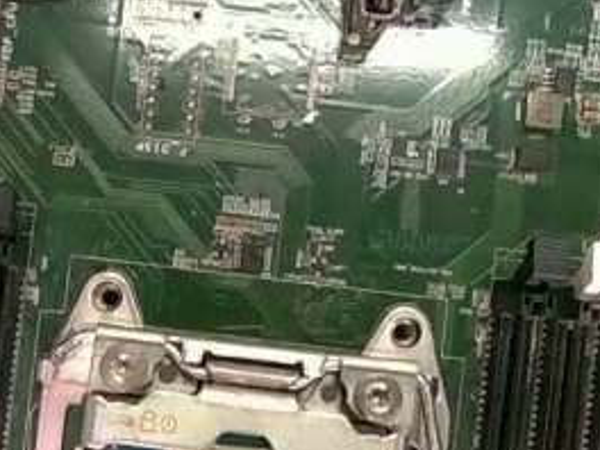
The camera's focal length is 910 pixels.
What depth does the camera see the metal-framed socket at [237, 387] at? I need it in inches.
The camera is 6.4 inches from the metal-framed socket at [237, 387].
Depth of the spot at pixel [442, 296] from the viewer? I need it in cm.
Approximately 17.4 centimeters.
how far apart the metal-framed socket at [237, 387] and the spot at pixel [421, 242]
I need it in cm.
Straight line: 4.4 centimeters.
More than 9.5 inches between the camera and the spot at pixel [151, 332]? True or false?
false
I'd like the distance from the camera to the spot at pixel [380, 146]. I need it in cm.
Estimated at 17.5 centimeters.
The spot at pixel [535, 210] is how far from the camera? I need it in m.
Close to 0.178 meters.
